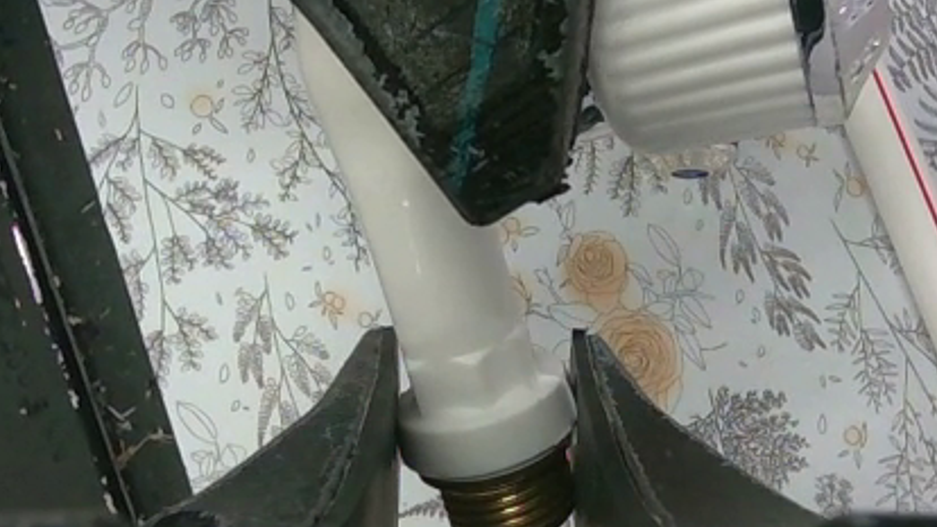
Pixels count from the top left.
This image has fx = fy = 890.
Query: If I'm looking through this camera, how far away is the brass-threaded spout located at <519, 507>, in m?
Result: 0.124m
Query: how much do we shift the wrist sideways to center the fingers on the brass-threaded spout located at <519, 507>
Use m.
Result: 0.004m right
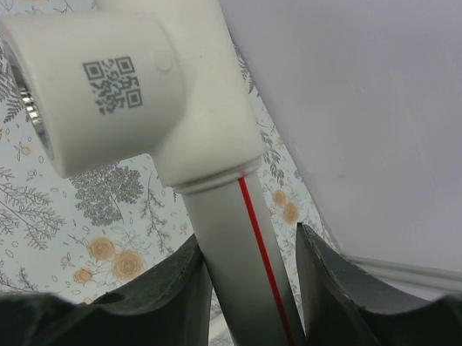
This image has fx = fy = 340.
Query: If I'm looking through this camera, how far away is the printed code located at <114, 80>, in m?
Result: 0.076m
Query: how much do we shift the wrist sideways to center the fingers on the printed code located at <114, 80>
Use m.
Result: 0.031m left
